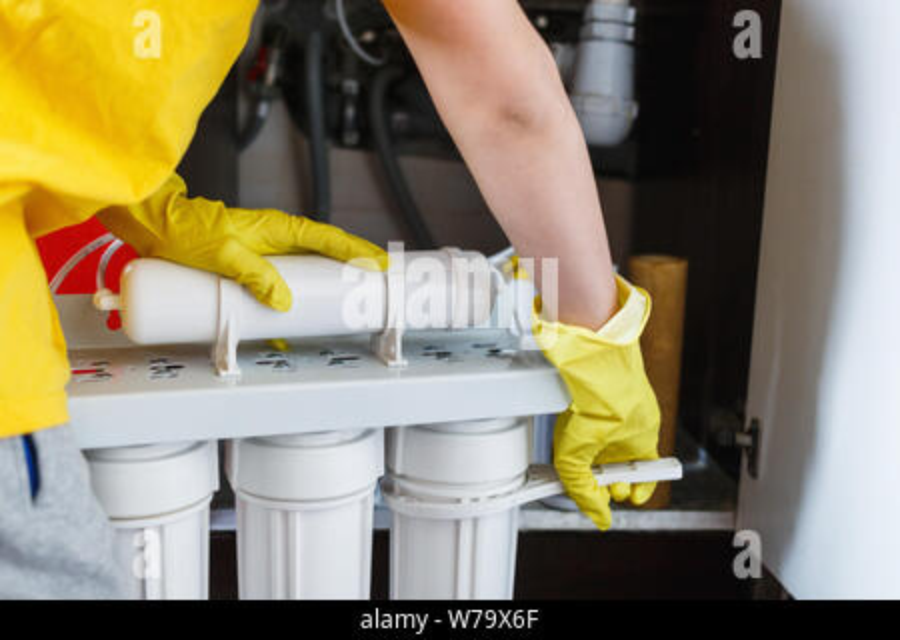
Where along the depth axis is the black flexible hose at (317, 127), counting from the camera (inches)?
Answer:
Approximately 62.5 in
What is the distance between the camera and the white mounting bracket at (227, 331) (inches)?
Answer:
Approximately 38.2 in
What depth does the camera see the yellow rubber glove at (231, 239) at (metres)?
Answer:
Approximately 0.966 m
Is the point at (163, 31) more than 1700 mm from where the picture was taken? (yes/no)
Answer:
No
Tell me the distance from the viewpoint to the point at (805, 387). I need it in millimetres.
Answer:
Approximately 1160 mm
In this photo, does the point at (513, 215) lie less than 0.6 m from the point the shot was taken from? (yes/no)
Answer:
No
